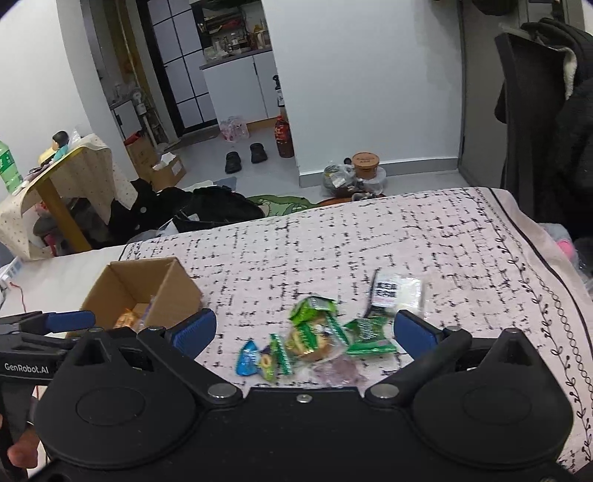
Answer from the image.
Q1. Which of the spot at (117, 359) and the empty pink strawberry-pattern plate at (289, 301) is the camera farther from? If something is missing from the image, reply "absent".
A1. absent

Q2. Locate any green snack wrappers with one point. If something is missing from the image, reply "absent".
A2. (315, 312)

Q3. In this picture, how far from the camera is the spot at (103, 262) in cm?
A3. 54.7 cm

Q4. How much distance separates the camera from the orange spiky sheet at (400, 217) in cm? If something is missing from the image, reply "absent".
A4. absent

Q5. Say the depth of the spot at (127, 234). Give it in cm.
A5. 130.4 cm

